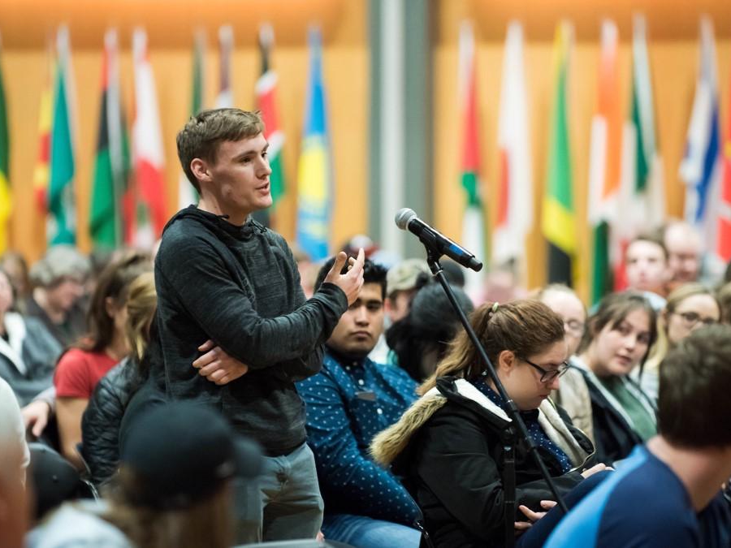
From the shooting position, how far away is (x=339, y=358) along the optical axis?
6.94 meters

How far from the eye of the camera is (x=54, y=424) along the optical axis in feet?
25.0

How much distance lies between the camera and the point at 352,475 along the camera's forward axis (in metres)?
6.50

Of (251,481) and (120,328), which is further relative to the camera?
(120,328)

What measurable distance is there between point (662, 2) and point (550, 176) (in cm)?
159

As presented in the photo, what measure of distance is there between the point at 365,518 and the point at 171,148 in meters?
10.4

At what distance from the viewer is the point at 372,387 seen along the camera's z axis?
6.97m

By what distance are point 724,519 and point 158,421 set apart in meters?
1.26

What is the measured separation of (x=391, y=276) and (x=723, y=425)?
5.40m

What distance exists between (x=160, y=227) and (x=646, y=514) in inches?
509

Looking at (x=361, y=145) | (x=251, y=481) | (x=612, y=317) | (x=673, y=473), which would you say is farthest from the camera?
(x=361, y=145)

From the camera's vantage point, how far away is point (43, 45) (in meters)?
16.9

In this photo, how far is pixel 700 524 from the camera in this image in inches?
148

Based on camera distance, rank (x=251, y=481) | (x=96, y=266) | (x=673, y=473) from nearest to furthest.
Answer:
1. (x=673, y=473)
2. (x=251, y=481)
3. (x=96, y=266)

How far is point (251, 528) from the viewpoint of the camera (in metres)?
4.91

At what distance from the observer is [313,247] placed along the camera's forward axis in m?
15.6

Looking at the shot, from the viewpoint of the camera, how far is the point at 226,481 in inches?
121

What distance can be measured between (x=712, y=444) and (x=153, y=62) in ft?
44.3

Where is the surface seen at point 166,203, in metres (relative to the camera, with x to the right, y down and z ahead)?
(-1.55, -0.55, 16.43)

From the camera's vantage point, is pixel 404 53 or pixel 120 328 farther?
pixel 404 53

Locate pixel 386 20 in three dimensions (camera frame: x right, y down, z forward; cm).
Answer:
(16, -193, 1604)

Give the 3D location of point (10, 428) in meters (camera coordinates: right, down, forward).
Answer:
(-0.49, 0.21, 2.91)

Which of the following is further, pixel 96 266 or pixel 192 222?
pixel 96 266
